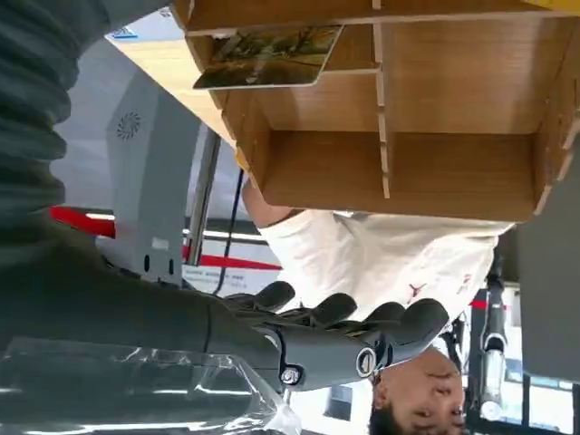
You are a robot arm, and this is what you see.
Q1. For this photo, is the point at 555,45 or the point at 176,155 closer to the camera?
A1. The point at 555,45

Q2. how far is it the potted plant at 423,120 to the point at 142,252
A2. Not in this picture

